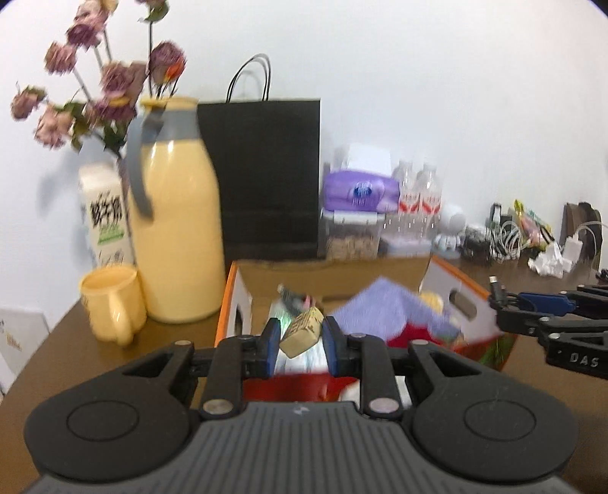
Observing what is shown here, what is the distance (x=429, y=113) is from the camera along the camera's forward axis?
0.580 meters

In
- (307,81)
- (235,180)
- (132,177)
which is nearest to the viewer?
(132,177)

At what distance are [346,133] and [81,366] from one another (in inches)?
25.02

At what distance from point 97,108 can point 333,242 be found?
1.536 ft

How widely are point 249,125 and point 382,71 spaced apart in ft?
1.132

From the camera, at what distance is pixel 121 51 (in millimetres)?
415

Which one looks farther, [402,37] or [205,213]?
[402,37]

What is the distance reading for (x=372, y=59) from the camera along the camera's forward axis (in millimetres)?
518

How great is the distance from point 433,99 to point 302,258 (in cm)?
50.4

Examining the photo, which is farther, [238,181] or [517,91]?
[517,91]

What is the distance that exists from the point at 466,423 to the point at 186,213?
1.171ft

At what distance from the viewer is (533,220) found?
2.220ft

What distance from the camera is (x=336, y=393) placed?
215mm

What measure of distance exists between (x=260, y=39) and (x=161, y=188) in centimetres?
41.4

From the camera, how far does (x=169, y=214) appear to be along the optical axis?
1.071 ft

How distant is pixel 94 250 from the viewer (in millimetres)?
383

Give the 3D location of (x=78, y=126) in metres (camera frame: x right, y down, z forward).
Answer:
(-0.378, -0.215, 0.331)

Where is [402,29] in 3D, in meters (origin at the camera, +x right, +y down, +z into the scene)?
(0.243, -0.540, 0.493)

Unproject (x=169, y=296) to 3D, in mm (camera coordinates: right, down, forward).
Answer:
(-184, 59, 360)

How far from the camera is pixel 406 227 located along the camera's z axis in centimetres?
61.9

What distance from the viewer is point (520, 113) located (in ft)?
1.990

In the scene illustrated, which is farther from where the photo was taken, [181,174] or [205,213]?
[205,213]

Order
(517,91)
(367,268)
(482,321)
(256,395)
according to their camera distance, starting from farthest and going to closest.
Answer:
(517,91), (367,268), (482,321), (256,395)
